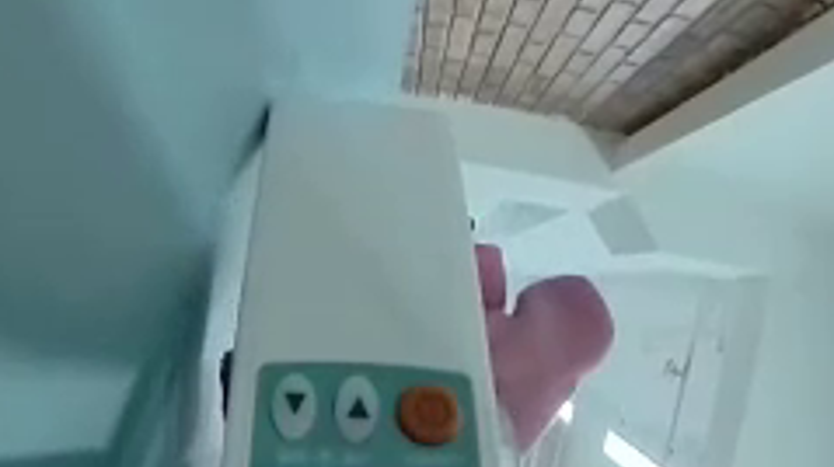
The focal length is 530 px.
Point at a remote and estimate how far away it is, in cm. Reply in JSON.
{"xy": [354, 458], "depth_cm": 9.3}
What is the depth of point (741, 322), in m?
1.689
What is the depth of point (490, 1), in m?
0.966
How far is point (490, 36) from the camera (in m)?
1.112
